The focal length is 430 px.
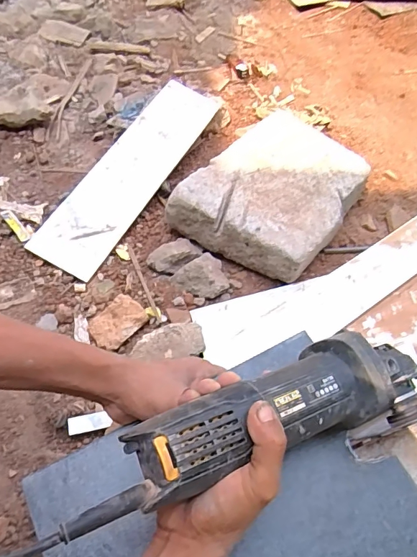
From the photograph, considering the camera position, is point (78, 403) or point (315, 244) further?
point (315, 244)

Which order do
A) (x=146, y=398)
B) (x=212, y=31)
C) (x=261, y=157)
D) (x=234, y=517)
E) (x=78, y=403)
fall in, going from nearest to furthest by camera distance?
1. (x=234, y=517)
2. (x=146, y=398)
3. (x=78, y=403)
4. (x=261, y=157)
5. (x=212, y=31)

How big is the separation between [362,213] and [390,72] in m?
0.353

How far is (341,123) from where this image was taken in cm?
76.5

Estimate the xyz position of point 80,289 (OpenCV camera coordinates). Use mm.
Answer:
(-167, 15, 559)

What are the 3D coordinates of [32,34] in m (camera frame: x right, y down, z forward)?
(-0.351, -0.486, 0.856)

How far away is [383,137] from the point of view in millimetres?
746

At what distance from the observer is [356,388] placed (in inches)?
13.48

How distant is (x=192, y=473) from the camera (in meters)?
0.268

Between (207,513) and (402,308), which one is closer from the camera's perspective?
(207,513)

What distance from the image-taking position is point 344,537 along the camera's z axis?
13.73 inches

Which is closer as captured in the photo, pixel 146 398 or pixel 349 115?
pixel 146 398

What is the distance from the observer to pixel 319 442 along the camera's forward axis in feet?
1.263

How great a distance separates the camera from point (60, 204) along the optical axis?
2.019 feet

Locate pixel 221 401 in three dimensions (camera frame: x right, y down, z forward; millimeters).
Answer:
(9, 86, 300)

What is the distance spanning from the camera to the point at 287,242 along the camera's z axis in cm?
53.9

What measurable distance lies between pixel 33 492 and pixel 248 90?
2.411 feet

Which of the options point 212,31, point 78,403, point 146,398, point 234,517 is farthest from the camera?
point 212,31

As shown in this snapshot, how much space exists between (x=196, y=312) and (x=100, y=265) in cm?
14.8

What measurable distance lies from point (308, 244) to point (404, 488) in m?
0.286

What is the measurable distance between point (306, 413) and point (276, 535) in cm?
11.4

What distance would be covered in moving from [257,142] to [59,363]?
43.7 centimetres

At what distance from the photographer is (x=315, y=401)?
0.323 m
